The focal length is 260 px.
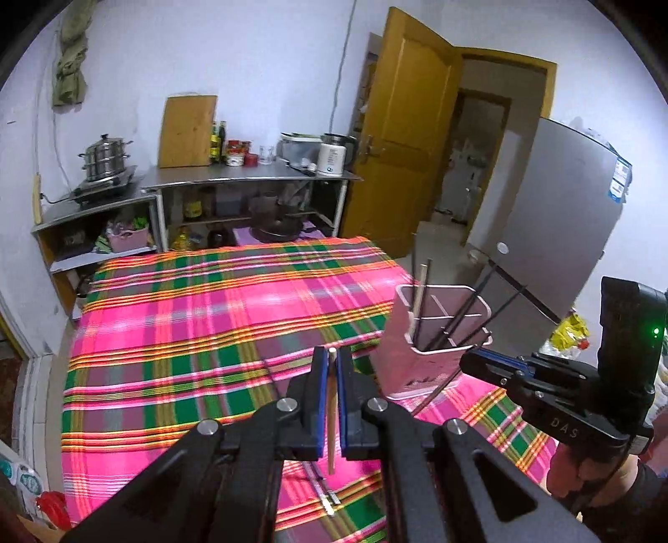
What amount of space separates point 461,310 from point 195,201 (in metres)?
1.476

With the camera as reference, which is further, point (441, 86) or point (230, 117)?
point (441, 86)

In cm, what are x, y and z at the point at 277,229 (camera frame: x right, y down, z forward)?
(-30.2, -32.9, 142.2)

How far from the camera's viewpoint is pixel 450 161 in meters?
3.028

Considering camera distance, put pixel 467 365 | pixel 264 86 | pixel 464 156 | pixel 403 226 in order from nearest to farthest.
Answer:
pixel 467 365 < pixel 264 86 < pixel 403 226 < pixel 464 156

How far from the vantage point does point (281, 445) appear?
0.067m

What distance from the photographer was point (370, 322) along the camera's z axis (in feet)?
1.552

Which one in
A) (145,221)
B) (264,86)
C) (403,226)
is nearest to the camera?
(145,221)

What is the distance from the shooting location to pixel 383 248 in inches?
80.90

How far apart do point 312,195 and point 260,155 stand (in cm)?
49.0

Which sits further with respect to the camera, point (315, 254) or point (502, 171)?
point (502, 171)

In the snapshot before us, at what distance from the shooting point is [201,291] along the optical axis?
1.488 ft

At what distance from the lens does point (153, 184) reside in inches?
35.16

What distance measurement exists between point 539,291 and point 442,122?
4.785 ft

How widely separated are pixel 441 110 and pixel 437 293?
1853mm

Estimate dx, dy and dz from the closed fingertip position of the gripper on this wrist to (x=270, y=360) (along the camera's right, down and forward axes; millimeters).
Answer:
(-88, 74, 235)

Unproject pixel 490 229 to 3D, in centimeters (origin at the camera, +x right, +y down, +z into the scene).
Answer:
(185.7, -66.9, 251.1)

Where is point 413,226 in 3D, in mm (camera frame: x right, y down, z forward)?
(722, -524, 2101)

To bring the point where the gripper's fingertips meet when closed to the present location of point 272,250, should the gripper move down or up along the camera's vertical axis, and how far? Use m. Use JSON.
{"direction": "up", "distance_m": 0.124}

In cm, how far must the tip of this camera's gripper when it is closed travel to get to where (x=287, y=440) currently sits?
6.4

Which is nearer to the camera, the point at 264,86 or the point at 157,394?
the point at 157,394

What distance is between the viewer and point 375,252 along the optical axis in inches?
27.89

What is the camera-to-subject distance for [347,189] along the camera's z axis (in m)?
1.566

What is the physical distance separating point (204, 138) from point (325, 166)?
2.372 ft

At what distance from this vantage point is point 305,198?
1.611 meters

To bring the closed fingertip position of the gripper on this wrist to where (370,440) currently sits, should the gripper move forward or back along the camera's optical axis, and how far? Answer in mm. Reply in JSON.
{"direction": "back", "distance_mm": 63}

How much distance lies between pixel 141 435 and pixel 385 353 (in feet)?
1.184
